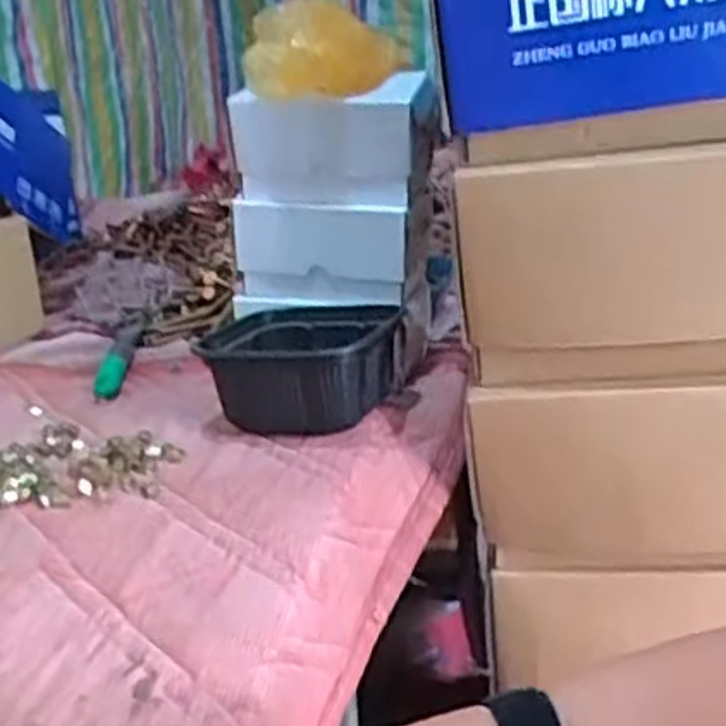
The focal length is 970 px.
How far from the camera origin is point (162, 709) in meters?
0.52

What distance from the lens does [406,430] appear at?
0.87 meters

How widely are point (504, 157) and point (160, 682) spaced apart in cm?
47.2

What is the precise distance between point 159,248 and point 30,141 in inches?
17.52

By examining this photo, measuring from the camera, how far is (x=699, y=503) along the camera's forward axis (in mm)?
774

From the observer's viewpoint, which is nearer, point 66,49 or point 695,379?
point 695,379

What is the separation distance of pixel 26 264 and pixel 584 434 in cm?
75.5

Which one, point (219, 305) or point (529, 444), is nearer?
point (529, 444)

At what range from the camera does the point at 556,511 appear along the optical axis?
2.663 feet

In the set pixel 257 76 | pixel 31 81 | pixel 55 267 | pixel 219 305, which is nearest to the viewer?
pixel 257 76

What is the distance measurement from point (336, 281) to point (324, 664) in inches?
16.14

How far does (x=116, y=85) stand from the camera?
212.4cm

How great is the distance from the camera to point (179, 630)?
590 mm

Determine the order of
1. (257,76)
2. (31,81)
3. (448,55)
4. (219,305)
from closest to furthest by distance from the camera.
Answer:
(448,55)
(257,76)
(219,305)
(31,81)

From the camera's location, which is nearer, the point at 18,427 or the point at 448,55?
the point at 448,55

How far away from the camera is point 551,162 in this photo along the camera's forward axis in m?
0.76

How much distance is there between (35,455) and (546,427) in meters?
0.44

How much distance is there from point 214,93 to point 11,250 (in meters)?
1.48

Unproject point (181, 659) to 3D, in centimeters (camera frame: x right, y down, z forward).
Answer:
(-10.6, 17.3, 56.4)

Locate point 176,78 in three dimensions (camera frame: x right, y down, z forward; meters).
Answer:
(-0.460, -0.702, 2.427)

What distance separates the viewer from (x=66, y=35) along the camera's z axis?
1.91 m

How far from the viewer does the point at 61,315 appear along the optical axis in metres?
1.29

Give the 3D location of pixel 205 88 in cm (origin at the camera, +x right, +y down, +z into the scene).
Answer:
(-40.7, -71.0, 254.3)
